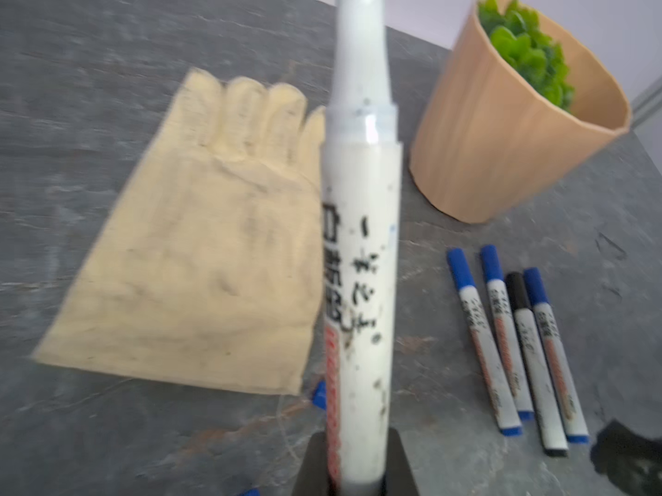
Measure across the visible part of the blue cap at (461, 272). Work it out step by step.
Actual size: about 3.2 cm
Opposite edges: (454, 248), (466, 286)
Size in the image = sqrt((466 - 454)^2 + (286 - 248)^2) = 40 px
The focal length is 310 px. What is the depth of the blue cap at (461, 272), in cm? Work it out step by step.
Depth = focal length * actual size / size in the image = 310 * 3.2 / 40 = 24.8 cm
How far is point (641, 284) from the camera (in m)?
0.36
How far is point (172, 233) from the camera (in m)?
0.20
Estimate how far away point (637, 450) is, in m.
0.11
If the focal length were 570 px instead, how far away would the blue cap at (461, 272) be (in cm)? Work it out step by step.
Depth = focal length * actual size / size in the image = 570 * 3.2 / 40 = 45.6 cm
